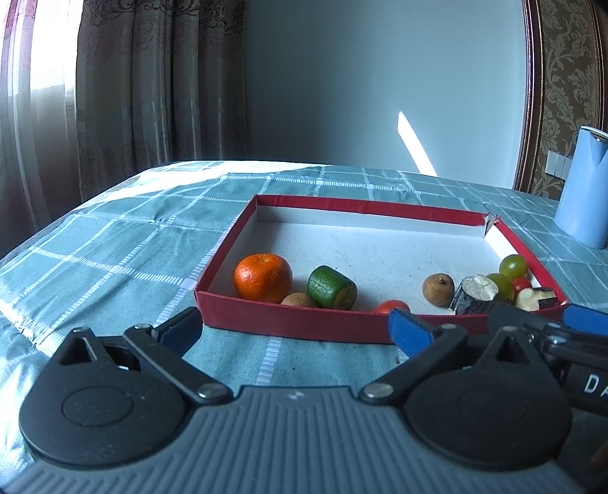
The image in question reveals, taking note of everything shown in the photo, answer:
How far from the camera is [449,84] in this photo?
852mm

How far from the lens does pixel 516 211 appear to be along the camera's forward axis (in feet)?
1.438

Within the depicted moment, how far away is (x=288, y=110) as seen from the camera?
116.6 centimetres

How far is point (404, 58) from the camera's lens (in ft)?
2.901

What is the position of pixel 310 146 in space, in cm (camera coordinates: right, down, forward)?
(6.5, -41.5, 120.2)

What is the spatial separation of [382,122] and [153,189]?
0.920 meters

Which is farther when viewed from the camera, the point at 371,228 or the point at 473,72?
the point at 473,72

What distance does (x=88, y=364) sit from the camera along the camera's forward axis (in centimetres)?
5.8

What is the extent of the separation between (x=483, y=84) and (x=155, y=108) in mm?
1175

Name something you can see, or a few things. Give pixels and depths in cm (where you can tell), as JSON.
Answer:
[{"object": "dark cut cylinder", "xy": [472, 295], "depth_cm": 18.2}, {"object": "brown longan", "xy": [437, 290], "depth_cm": 20.6}, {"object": "small brown fruit", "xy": [299, 300], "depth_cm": 18.6}, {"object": "red tomato", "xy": [390, 306]}, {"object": "light blue kettle", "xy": [583, 186]}, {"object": "red shallow box", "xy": [296, 323], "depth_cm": 17.6}]

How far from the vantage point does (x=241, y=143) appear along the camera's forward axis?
129.0 cm

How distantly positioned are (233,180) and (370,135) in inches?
31.02

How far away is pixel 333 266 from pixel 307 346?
9.9 cm

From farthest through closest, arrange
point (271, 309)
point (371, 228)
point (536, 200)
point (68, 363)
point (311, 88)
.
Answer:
point (311, 88), point (536, 200), point (371, 228), point (271, 309), point (68, 363)

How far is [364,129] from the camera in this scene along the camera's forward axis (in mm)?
1080

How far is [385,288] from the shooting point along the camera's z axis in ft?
0.773

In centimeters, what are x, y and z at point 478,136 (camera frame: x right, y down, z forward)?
(71.1, -40.8, 87.9)

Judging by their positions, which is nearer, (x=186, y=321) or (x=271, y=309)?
(x=186, y=321)
